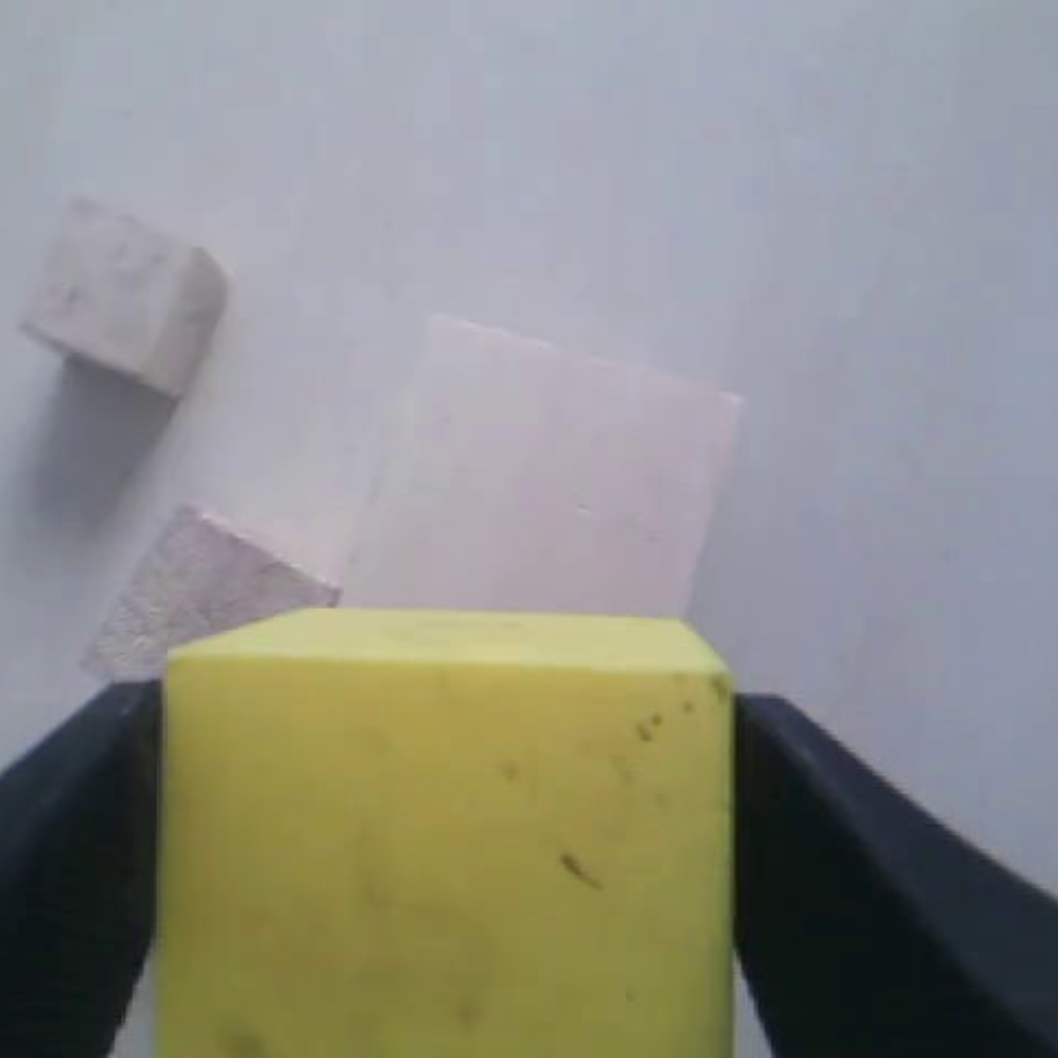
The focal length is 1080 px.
Width-wise, the smaller cube at x=128, y=298 comes in at 5.1 cm.
As for the smaller cube at x=128, y=298 and the yellow cube at x=446, y=827, the farther away is the smaller cube.
